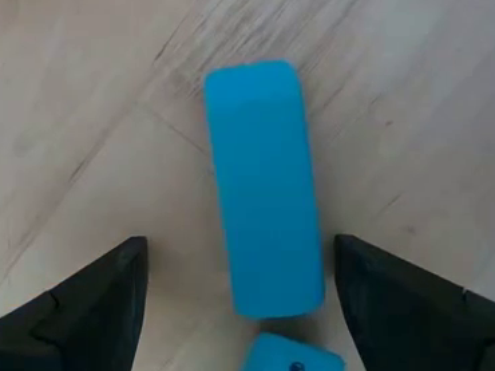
Question: Width of the light-blue eraser near [253, 95] please. Round it.
Answer: The light-blue eraser near [253, 95]: about 0.02m.

Question: How far into the scene is the light-blue eraser near [253, 95], counting from the camera? Round it.
Answer: 0.09m or so.

Question: how long is the thing, the light-blue eraser near [253, 95]
Round it.
Answer: Somewhere around 0.05m.

